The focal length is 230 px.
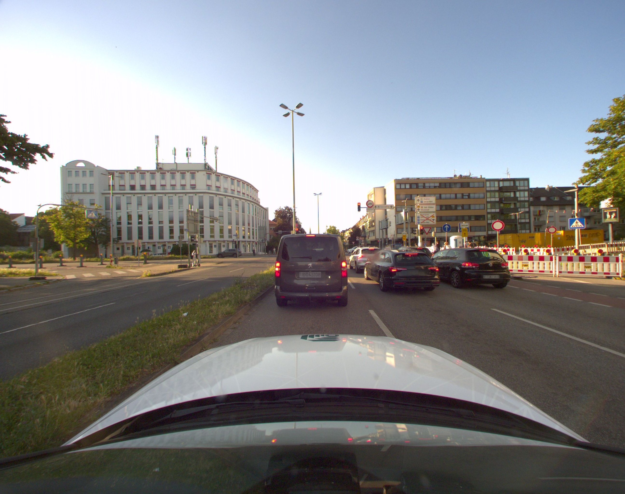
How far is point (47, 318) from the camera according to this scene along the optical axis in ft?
18.9

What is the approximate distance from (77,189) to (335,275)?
81649 mm

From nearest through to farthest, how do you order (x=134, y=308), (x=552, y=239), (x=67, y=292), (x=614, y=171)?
(x=134, y=308) < (x=67, y=292) < (x=614, y=171) < (x=552, y=239)

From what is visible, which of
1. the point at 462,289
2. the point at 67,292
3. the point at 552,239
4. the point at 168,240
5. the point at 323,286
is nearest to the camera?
the point at 323,286

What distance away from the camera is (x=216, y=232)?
59235 millimetres

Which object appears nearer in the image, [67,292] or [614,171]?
[67,292]

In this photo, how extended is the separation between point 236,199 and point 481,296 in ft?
212

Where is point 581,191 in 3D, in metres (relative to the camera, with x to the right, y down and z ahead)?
(20.26, -4.10, 17.89)

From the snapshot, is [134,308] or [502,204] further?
[502,204]

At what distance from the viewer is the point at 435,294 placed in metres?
7.42

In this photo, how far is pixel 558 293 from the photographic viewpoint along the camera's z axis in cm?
728

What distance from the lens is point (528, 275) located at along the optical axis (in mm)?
10216

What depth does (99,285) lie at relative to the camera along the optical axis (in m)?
12.4

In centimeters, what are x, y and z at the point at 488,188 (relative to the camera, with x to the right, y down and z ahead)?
(4404, -1447, 6004)

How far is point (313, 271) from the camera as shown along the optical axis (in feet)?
18.5

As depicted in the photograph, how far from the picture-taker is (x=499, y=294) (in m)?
7.35

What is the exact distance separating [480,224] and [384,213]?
23.8 metres

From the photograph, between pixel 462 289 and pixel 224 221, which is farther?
pixel 224 221

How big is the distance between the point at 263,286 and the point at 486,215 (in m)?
69.5

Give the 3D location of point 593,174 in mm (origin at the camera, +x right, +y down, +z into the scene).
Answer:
(19074, -4813, 16124)

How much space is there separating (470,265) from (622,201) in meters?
17.9

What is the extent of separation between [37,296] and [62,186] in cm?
6612

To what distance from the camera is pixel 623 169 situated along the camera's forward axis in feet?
37.2
